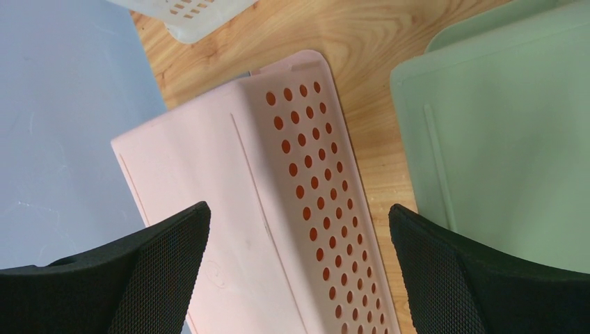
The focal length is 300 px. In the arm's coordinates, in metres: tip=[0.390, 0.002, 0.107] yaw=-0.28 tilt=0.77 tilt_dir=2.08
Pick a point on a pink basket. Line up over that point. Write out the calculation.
Pink basket: at (246, 151)
Spot straight below the gripper: (373, 159)
Error right in the picture ≈ -0.044 m
Error up in the picture ≈ 0.019 m
Picture right, in the arm's axes = (cos(yaw), sin(yaw)) = (cos(-0.28), sin(-0.28)) = (0.961, -0.276)
Picture up, in the arm's axes = (-sin(yaw), cos(yaw)) = (0.276, 0.961)
Move = error right × picture right + error up × picture up = -0.044 × (0.961, -0.276) + 0.019 × (0.276, 0.961) = (-0.037, 0.030) m
Target = tip + move = (0.390, 0.002) + (-0.037, 0.030) = (0.353, 0.032) m
Distance to move = √((-0.037)² + 0.030²) = 0.048 m
Lined up before the move (within 0.02 m)? 0.048 ≥ 0.02, so no
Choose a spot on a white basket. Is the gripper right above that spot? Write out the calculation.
White basket: at (193, 17)
Spot straight below the gripper: (373, 159)
Error right in the picture ≈ -0.168 m
Error up in the picture ≈ 0.102 m
Picture right, in the arm's axes = (cos(yaw), sin(yaw)) = (cos(-0.28), sin(-0.28)) = (0.961, -0.276)
Picture up, in the arm's axes = (-sin(yaw), cos(yaw)) = (0.276, 0.961)
Move = error right × picture right + error up × picture up = -0.168 × (0.961, -0.276) + 0.102 × (0.276, 0.961) = (-0.133, 0.144) m
Target = tip + move = (0.390, 0.002) + (-0.133, 0.144) = (0.257, 0.146) m
Distance to move = √((-0.133)² + 0.144²) = 0.196 m
Lined up (within 0.02 m)? 0.196 ≥ 0.02, so no
